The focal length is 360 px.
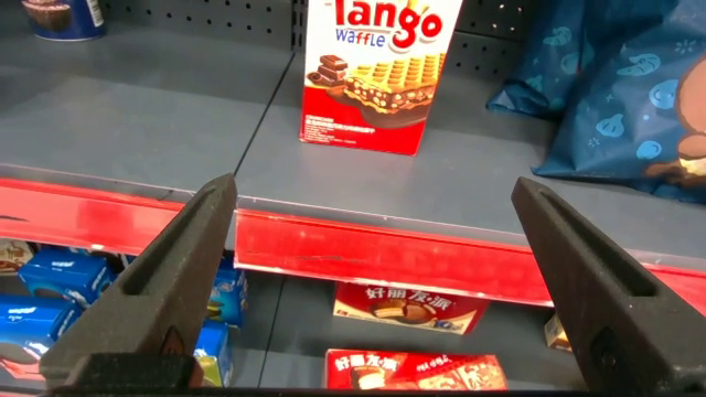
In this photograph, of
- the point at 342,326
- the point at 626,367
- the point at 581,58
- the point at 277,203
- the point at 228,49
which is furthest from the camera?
the point at 342,326

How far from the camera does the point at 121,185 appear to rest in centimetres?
24.0

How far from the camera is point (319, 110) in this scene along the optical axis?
299 mm

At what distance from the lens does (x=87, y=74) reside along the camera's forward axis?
1.134ft

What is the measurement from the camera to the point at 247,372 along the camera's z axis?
578mm

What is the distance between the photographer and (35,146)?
25.4 cm

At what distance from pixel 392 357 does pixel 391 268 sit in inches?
12.25

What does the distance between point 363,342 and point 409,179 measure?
440 millimetres

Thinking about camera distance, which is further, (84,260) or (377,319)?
(377,319)

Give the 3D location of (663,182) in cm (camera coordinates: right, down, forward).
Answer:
(27.6, -1.6, 31.5)

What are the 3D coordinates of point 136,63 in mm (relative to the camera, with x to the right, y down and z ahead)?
(-227, -145, 378)

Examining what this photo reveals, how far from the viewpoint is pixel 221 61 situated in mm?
417

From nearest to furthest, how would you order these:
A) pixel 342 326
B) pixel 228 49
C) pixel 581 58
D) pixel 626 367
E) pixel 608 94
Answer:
pixel 626 367 < pixel 608 94 < pixel 581 58 < pixel 228 49 < pixel 342 326

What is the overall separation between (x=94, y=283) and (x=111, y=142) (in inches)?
13.27

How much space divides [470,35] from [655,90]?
240 mm

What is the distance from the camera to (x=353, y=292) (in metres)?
0.642

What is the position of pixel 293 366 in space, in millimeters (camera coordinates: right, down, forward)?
(-95, 276, 596)

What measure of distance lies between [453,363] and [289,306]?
0.306 m

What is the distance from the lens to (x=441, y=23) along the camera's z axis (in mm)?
262

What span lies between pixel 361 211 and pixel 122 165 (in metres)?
0.171

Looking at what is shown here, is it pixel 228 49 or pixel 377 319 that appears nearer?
pixel 228 49

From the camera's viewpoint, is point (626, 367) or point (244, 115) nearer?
point (626, 367)

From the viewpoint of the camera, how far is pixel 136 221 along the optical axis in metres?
0.237
